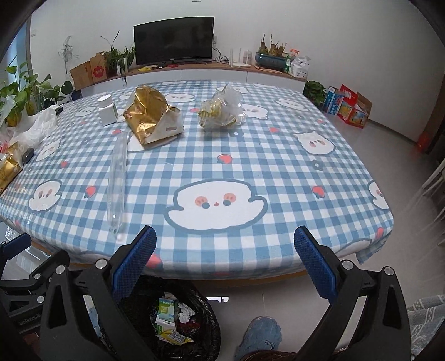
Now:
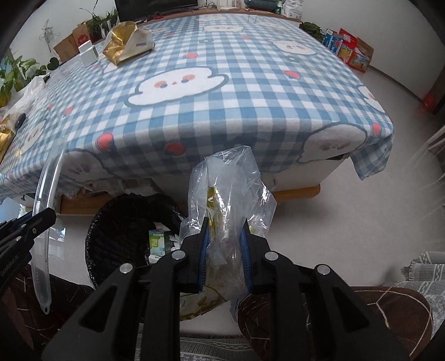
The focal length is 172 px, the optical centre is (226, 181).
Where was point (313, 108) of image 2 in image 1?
[334, 234]
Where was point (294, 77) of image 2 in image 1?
[320, 195]
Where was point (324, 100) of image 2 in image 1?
[343, 220]
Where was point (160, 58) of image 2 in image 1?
[192, 153]
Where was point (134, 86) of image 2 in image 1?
[171, 194]
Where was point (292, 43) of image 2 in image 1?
[314, 137]
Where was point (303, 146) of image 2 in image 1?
hidden
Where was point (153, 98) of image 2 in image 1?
[198, 222]
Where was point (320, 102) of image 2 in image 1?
[340, 223]
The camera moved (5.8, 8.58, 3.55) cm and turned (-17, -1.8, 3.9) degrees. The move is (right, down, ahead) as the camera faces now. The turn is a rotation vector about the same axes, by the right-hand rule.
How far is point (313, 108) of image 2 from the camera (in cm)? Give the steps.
In image 1: (334, 234)
Lens distortion: too large to triangulate
Estimated depth ≈ 16.5 cm
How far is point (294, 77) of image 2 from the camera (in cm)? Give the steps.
In image 1: (320, 195)
Lens distortion: too large to triangulate
Estimated depth ≈ 19.2 cm
